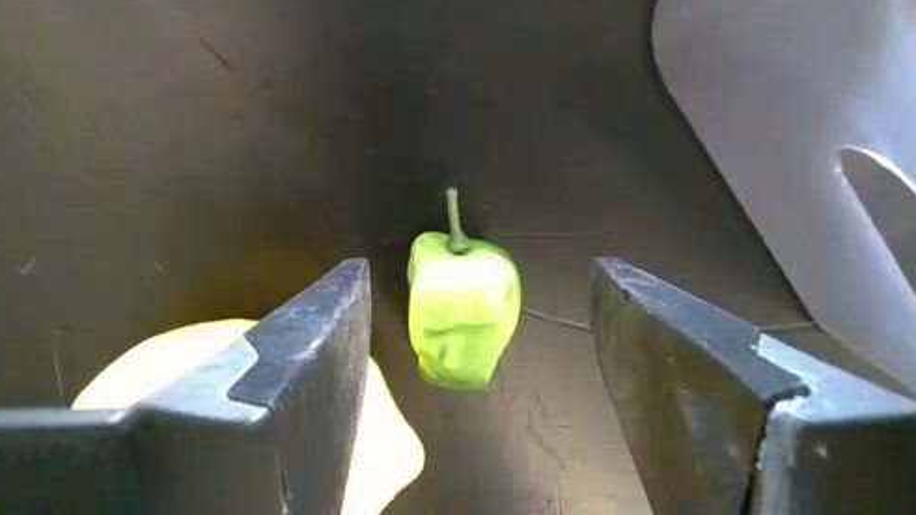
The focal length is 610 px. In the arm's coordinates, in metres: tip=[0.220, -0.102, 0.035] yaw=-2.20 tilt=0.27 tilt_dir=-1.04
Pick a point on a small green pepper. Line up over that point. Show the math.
Small green pepper: pixel (461, 308)
Spot straight below the gripper: (469, 252)
Offset right in the image: about -0.001 m
Offset up in the image: about -0.012 m
Image right, in the arm's axes = (cos(yaw), sin(yaw)) = (cos(-2.20), sin(-2.20)) = (-0.589, -0.808)
Image up, in the arm's axes = (-sin(yaw), cos(yaw)) = (0.808, -0.589)
Move = offset right * image right + offset up * image up = -0.001 * (-0.589, -0.808) + (-0.012) * (0.808, -0.589) = (-0.009, 0.008) m
Goal = tip + move = (0.220, -0.102) + (-0.009, 0.008) = (0.211, -0.094) m
Distance to move = sqrt((-0.009)^2 + 0.008^2) = 0.012 m
Already lined up (within 0.02 m)? 0.012 < 0.02, so yes
